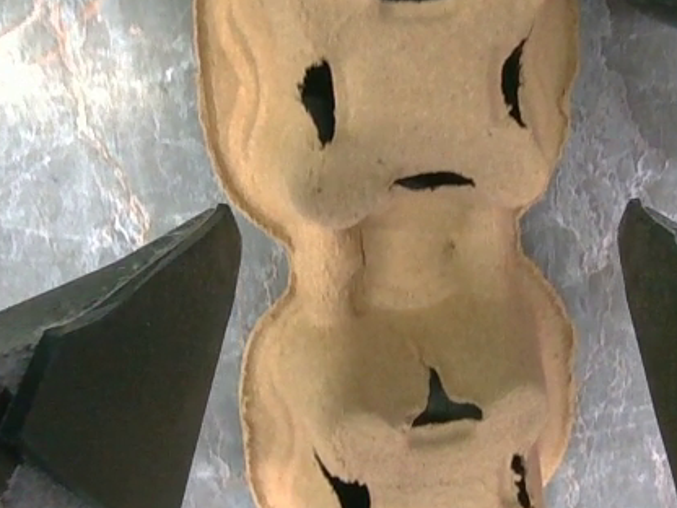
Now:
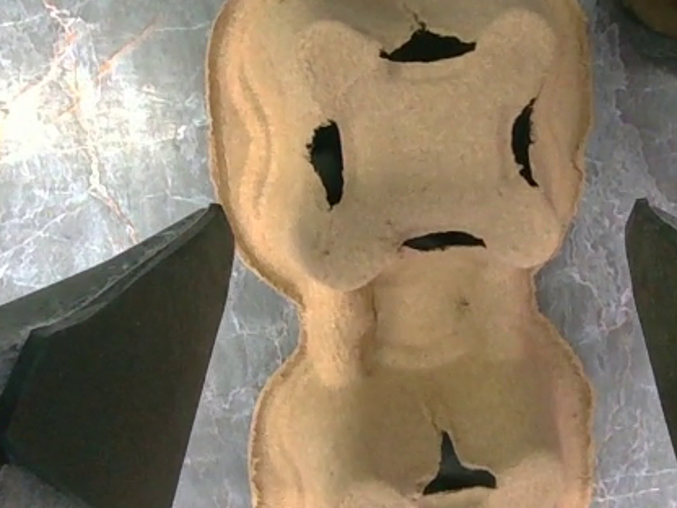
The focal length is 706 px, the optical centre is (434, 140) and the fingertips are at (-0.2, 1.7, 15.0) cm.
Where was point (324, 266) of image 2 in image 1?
[316, 203]
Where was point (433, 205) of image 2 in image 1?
[424, 145]
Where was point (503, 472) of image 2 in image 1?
[489, 405]
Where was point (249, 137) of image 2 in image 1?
[238, 80]
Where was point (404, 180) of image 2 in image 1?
[395, 120]
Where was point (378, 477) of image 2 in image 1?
[369, 410]
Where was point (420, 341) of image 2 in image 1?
[408, 282]
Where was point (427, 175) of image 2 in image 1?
[418, 114]
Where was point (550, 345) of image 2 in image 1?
[534, 287]
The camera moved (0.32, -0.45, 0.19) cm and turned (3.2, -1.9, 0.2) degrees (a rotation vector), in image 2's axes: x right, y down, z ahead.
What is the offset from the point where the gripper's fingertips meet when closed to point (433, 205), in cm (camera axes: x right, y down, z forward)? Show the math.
Match in image 1: (424, 145)
Lens distortion: small
Corrected for the turn = (424, 145) rotated by (-3.2, 1.9, -0.2) degrees = (448, 184)
Disparity in y = 184 - 205 = -21 px
Pixels from centre = 184 - 140 = 44 px
Depth = (focal length * move down - pixels from centre * move ahead) / disparity = (706 * (-0.45) - 44 * 0.19) / (-21) = (-317.7 - 8.36) / (-21) = -326.06 / (-21) = 15.5 cm
Right of the camera = (x - centre x) * depth / focal length = (433 - 434) * 15.5 / 706 = 0.0 cm
Down from the camera = (y - centre y) * depth / focal length = (205 - 140) * 15.5 / 706 = 1.4 cm
From the fingertips = (right, down, depth) - fingertips = (0.0, 1.4, 15.5) - (-0.2, 1.7, 15.0) = (0.2, -0.3, 0.5) cm
Would closing now pinch that exact spot? maybe
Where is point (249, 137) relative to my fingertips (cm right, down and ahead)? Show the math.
Match in image 1: (238, 80)
Lens distortion: small
Corrected for the turn = (238, 80) rotated by (-3.2, 1.9, -0.2) degrees = (263, 121)
Disparity in y = 121 - 137 = -16 px
Pixels from centre = 121 - 140 = -19 px
Depth = (focal length * move down - pixels from centre * move ahead) / disparity = (706 * (-0.45) - (-19) * 0.19) / (-16) = (-317.7 - (-3.61)) / (-16) = -314.09 / (-16) = 19.6 cm
Right of the camera = (x - centre x) * depth / focal length = (249 - 434) * 19.6 / 706 = -5.1 cm
Down from the camera = (y - centre y) * depth / focal length = (137 - 140) * 19.6 / 706 = -0.1 cm
From the fingertips = (right, down, depth) - fingertips = (-5.1, -0.1, 19.6) - (-0.2, 1.7, 15.0) = (-4.9, -1.8, 4.6) cm
Would closing now pinch that exact spot? no
